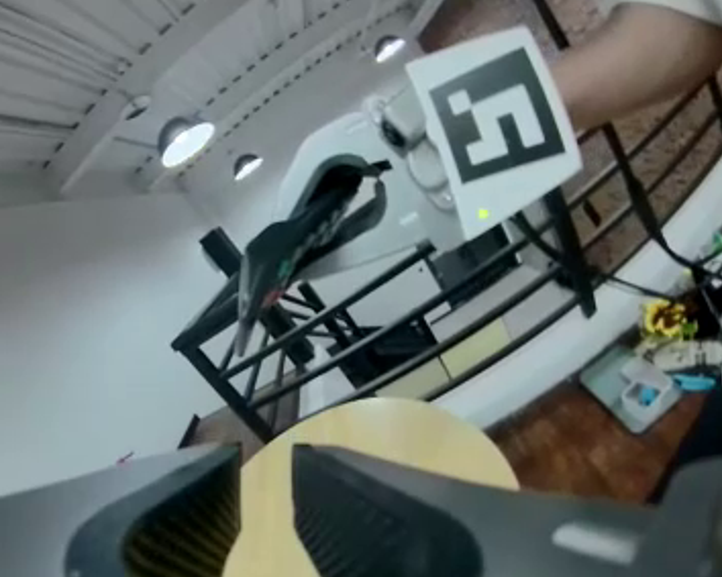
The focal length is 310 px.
[request] Depth comparison between the surface at (121, 321) and the surface at (129, 280): which is farther?
[reply] The surface at (129, 280).
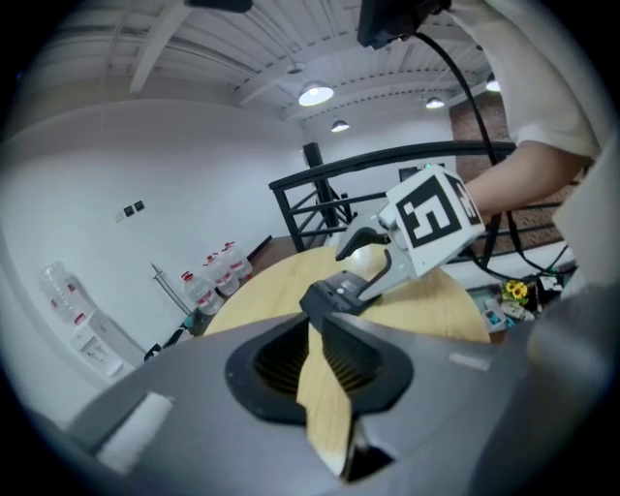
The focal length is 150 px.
[request] Depth comparison between the surface at (213, 152) and the surface at (282, 113): which is farther?
[reply] The surface at (282, 113).
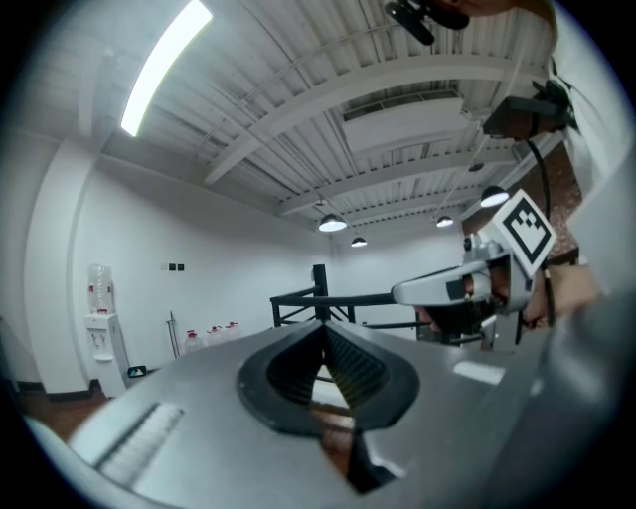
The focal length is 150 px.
[request] Depth comparison between the surface at (283, 197) and the surface at (324, 286): which is farther?
[reply] The surface at (283, 197).
